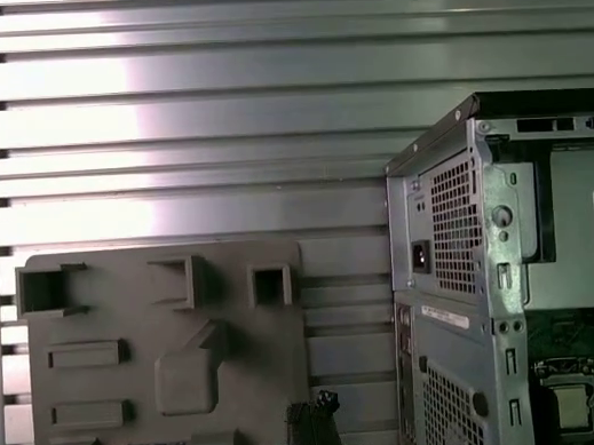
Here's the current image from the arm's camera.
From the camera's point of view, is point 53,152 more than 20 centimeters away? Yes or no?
yes
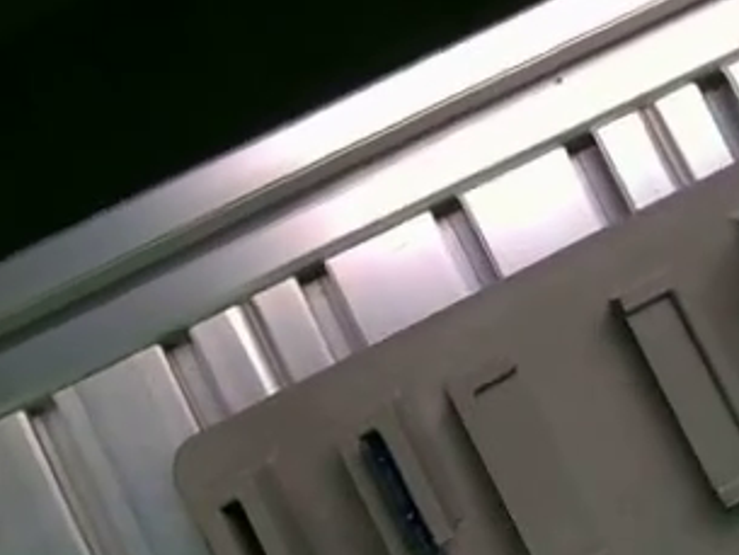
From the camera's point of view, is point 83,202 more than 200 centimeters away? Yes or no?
no
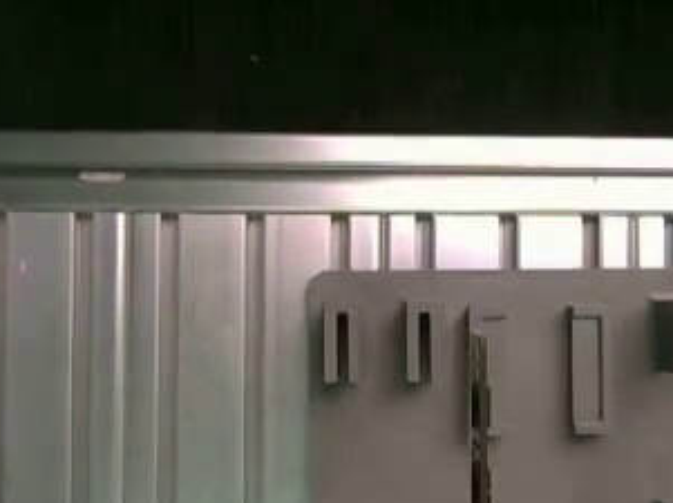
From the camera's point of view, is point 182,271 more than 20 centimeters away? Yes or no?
yes
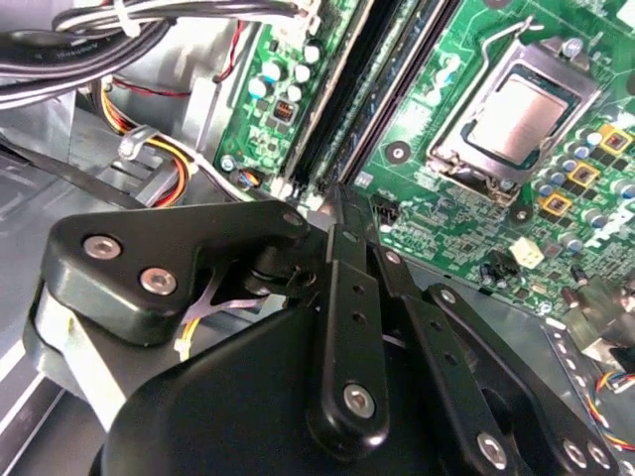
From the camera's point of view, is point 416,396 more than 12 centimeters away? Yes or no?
no
